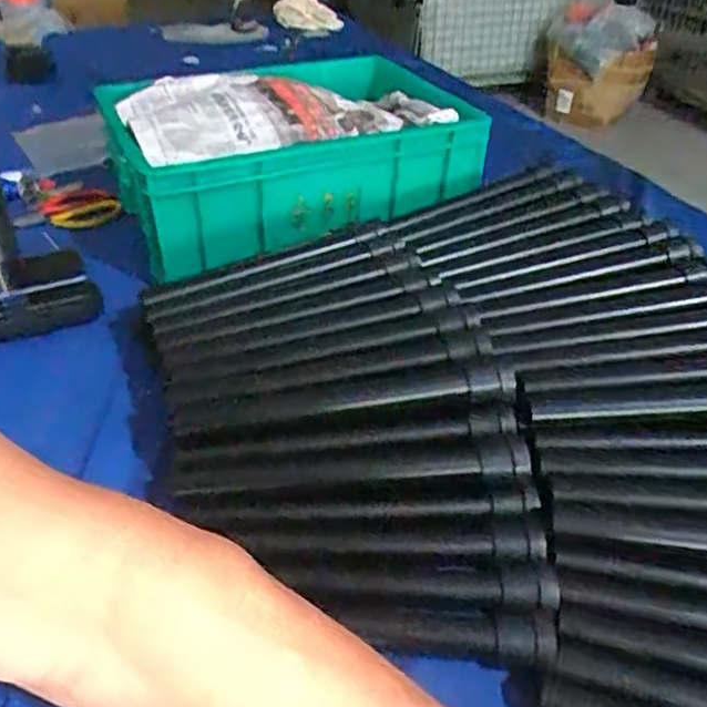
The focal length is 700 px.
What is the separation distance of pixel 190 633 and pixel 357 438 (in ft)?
0.85

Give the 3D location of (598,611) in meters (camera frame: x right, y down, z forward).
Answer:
(0.150, 0.157, 0.425)

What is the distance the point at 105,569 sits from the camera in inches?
9.99

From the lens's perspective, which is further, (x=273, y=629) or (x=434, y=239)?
(x=434, y=239)

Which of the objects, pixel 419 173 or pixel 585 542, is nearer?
pixel 585 542

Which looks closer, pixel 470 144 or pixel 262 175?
pixel 262 175

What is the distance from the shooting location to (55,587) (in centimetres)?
24.5

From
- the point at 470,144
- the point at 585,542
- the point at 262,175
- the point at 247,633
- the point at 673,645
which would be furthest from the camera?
the point at 470,144

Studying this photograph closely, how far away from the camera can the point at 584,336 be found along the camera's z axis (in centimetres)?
58.2

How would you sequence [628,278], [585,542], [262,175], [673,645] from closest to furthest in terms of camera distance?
1. [673,645]
2. [585,542]
3. [628,278]
4. [262,175]

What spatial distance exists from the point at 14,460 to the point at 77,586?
52mm

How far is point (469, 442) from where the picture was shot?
0.49 m

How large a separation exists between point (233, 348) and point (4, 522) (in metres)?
0.34

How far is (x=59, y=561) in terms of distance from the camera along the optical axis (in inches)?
9.69

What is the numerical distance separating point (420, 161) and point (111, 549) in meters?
0.62

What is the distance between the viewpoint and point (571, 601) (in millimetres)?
431

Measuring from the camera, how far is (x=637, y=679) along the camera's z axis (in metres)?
0.39

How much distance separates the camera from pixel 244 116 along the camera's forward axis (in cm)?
75.5

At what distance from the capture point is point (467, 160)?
2.642ft

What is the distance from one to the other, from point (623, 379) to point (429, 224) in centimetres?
27.4

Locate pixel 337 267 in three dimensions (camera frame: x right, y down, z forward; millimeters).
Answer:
(-15, -79, 640)

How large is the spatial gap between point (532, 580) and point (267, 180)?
1.534 feet

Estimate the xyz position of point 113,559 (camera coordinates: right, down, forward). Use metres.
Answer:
(-0.088, 0.076, 0.256)
